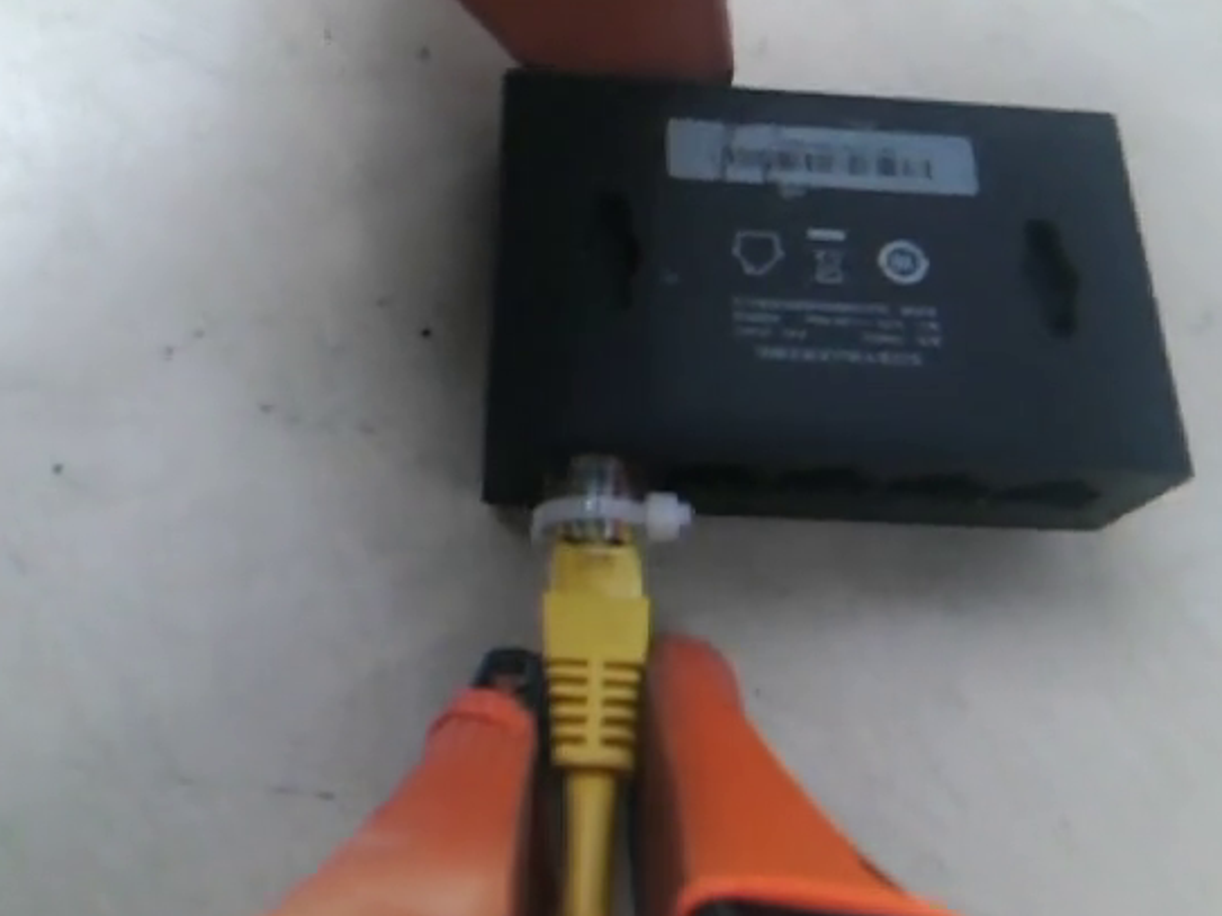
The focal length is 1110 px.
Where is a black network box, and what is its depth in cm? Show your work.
Pixel: (813, 307)
Edges: (496, 288), (1155, 315)
Apparent size = sqrt((1155 - 496)**2 + (315 - 288)**2) = 660 px
Actual size ~ 8.1 cm
Distance from the camera = focal length * actual size / apparent size = 1110 * 8.1 / 660 = 13.6 cm
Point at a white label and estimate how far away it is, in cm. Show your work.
Pixel: (863, 160)
Edges: (666, 148), (976, 166)
Apparent size = sqrt((976 - 666)**2 + (166 - 148)**2) = 311 px
Actual size ~ 4.0 cm
Distance from the camera = focal length * actual size / apparent size = 1110 * 4.0 / 311 = 14.3 cm
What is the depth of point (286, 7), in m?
0.168
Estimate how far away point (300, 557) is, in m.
0.137
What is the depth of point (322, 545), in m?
0.138
